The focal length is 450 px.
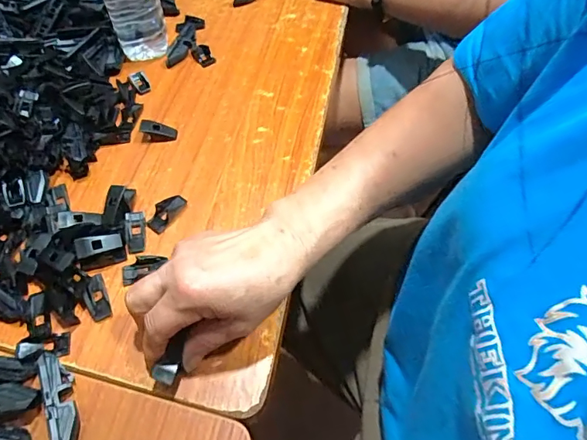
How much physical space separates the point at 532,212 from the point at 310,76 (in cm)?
35.3

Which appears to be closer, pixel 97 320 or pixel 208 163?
pixel 97 320

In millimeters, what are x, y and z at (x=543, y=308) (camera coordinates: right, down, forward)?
(108, 37, 225)

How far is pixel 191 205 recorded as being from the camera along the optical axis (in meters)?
0.428

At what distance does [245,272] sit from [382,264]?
25.7 centimetres

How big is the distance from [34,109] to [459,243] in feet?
1.430

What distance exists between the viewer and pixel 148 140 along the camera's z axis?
0.476 meters

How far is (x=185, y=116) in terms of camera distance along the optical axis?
496 mm

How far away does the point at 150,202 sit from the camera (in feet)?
1.406

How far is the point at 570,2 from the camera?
25.6cm

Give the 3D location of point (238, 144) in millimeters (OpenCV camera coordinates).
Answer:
(-60, -82, 473)

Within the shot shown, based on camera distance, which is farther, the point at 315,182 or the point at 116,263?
the point at 116,263

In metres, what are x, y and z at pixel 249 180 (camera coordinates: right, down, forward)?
(-0.046, -0.040, 0.446)

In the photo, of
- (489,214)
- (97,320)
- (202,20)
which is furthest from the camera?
(202,20)

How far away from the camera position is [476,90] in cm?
34.0

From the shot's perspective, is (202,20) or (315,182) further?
(202,20)

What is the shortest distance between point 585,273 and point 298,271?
0.526ft

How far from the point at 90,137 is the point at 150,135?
0.066 metres

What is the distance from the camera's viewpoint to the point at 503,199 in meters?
0.243

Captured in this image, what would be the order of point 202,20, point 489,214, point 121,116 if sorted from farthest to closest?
1. point 202,20
2. point 121,116
3. point 489,214

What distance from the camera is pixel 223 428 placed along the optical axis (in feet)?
1.080

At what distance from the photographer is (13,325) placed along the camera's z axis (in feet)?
1.194

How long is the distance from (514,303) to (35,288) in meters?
0.365
